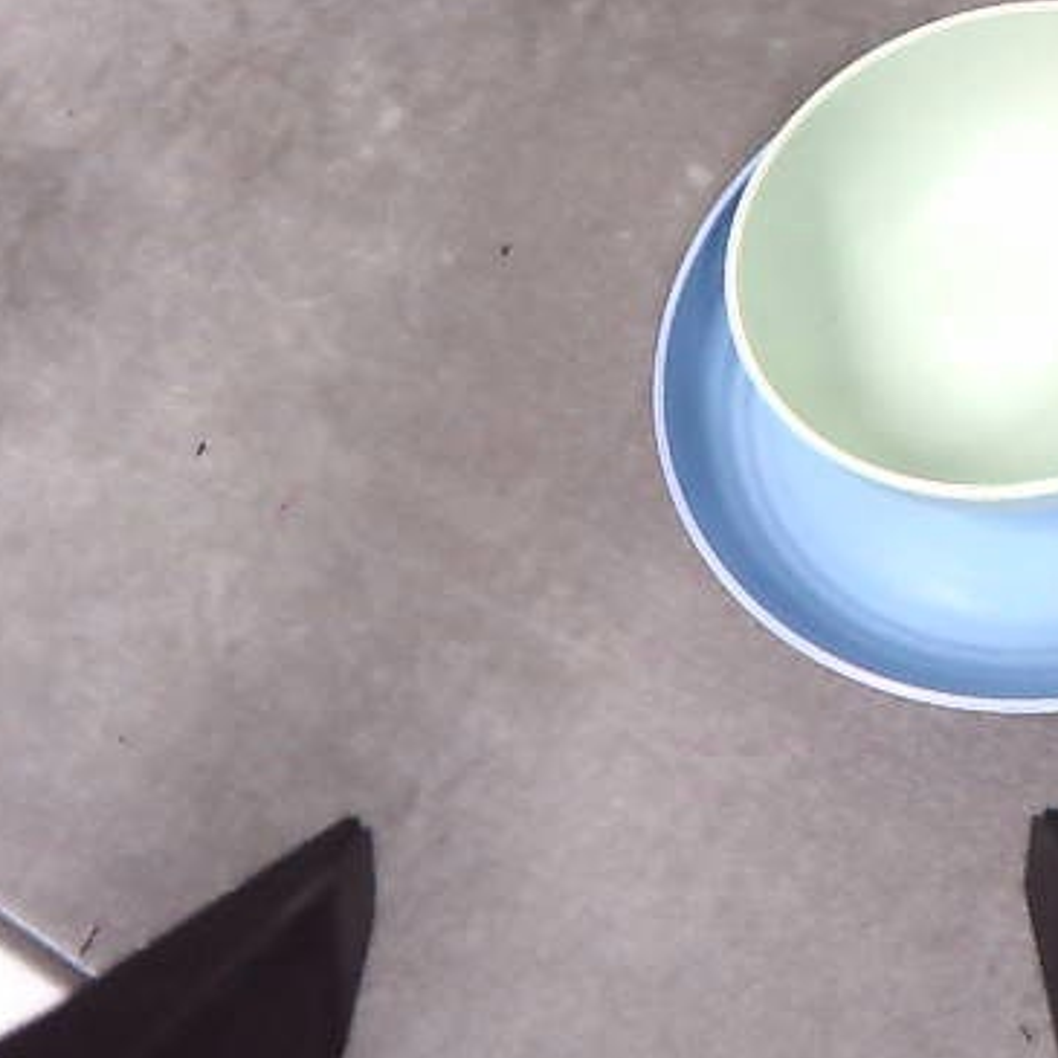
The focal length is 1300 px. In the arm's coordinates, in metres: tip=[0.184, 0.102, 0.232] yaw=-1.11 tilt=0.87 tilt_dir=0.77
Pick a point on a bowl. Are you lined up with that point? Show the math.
Bowl: pixel (1015, 244)
Going straight down, the gripper lands at: (1005, 1049)
Offset right in the picture ~ 0.025 m
Offset up in the picture ~ 0.217 m
Picture right, in the arm's axes = (cos(yaw), sin(yaw)) = (cos(-1.11), sin(-1.11)) = (0.445, -0.896)
Picture up, in the arm's axes = (-sin(yaw), cos(yaw)) = (0.896, 0.445)
Move = offset right * picture right + offset up * picture up = 0.025 * (0.445, -0.896) + 0.217 * (0.896, 0.445) = (0.206, 0.074) m
Target = tip + move = (0.184, 0.102) + (0.206, 0.074) = (0.390, 0.176) m
Length of the move = sqrt(0.206**2 + 0.074**2) = 0.219 m
Lined up (within 0.02 m)? 0.219 >= 0.02, so no
